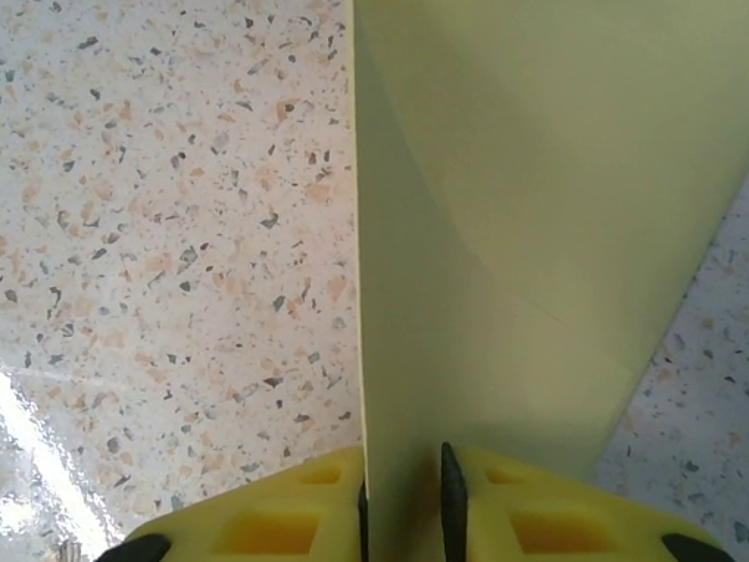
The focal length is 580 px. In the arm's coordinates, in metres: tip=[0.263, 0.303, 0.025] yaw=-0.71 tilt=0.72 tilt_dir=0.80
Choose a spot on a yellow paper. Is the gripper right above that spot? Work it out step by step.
Yellow paper: at (570, 94)
Going straight down, the gripper lands at: (410, 472)
Error right in the image ≈ 0.036 m
Error up in the image ≈ 0.077 m
Image right, in the arm's axes = (cos(yaw), sin(yaw)) = (cos(-0.71), sin(-0.71)) = (0.758, -0.652)
Image up, in the arm's axes = (-sin(yaw), cos(yaw)) = (0.652, 0.758)
Move = error right * image right + error up * image up = 0.036 * (0.758, -0.652) + 0.077 * (0.652, 0.758) = (0.077, 0.035) m
Target = tip + move = (0.263, 0.303) + (0.077, 0.035) = (0.340, 0.338) m
Distance to move = sqrt(0.077^2 + 0.035^2) = 0.085 m
Lined up (within 0.02 m)? 0.085 >= 0.02, so no
